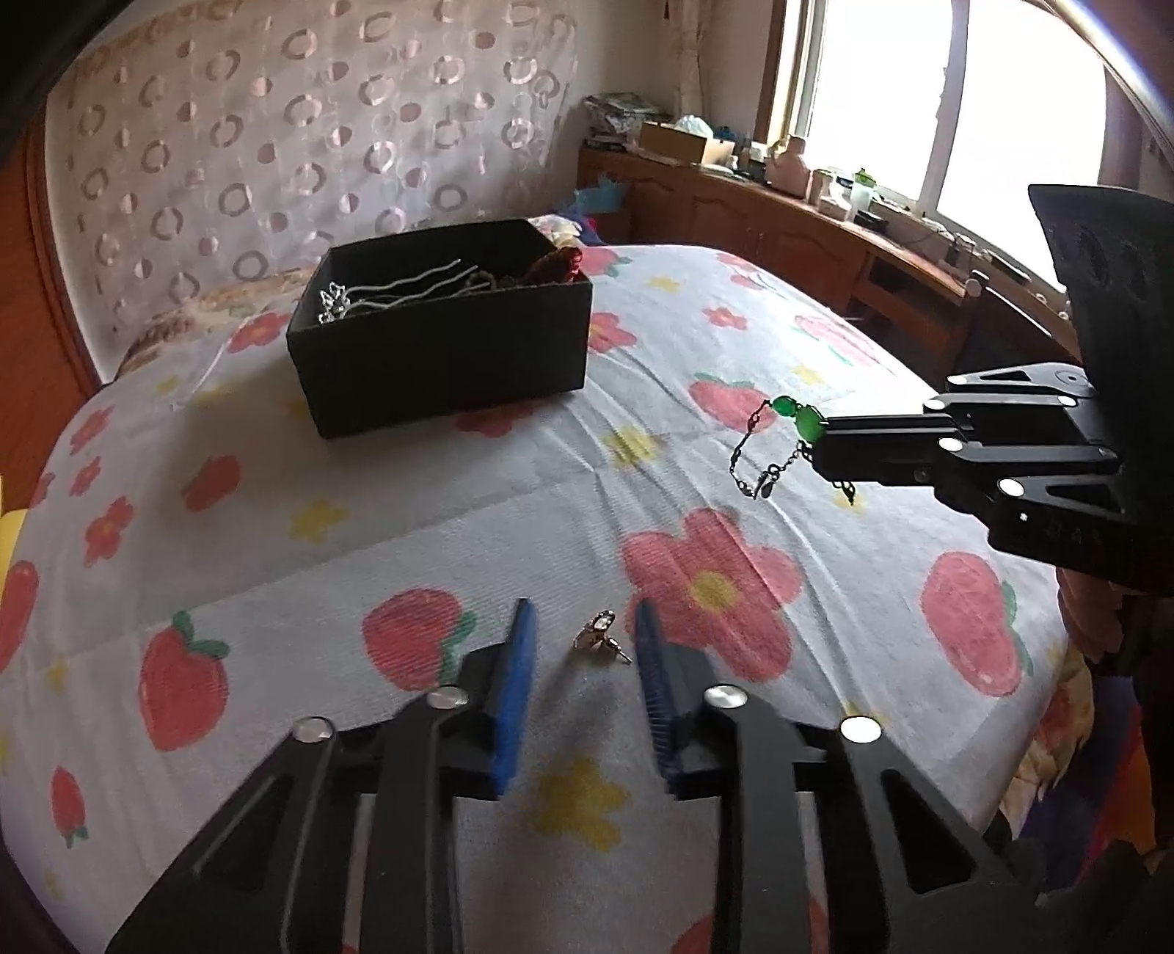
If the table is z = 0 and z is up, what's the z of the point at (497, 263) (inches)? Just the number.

1.2

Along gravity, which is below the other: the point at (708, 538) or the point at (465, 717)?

point at (708, 538)

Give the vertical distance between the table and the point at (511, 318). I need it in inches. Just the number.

1.8

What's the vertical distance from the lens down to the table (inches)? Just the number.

5.0

